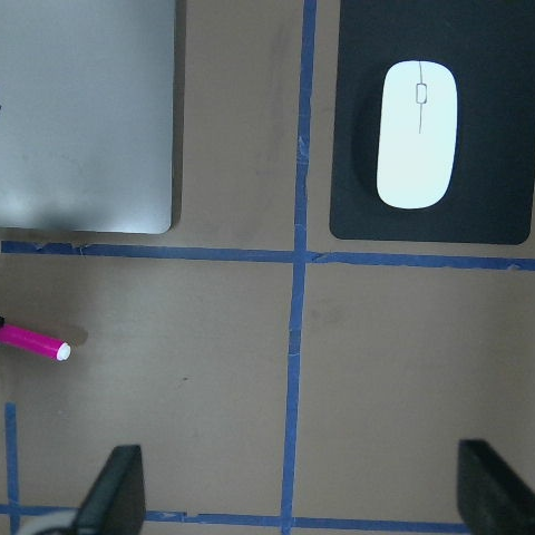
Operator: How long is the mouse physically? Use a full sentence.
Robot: The overall length of the mouse works out to 11.3cm.
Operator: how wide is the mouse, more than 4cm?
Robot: yes
